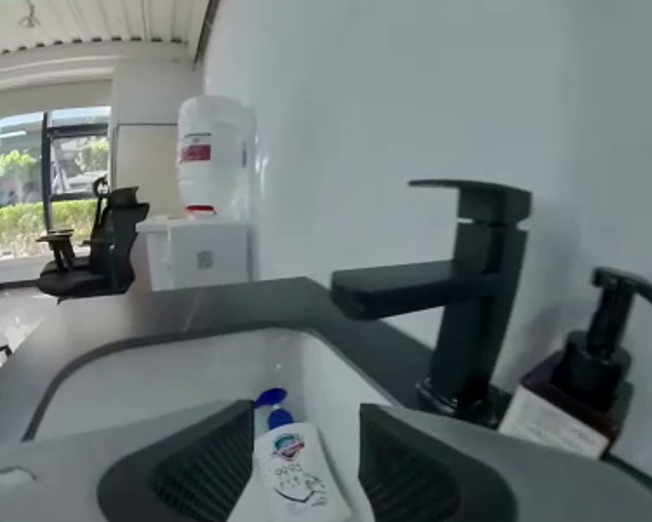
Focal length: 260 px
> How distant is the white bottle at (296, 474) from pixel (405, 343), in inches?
7.5in
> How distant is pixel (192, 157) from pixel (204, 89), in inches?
86.0in
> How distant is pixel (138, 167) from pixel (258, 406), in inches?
120.6in
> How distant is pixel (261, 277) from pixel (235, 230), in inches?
8.0in
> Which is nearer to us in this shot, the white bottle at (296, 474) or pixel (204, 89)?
The white bottle at (296, 474)
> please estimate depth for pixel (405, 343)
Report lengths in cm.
30.5cm
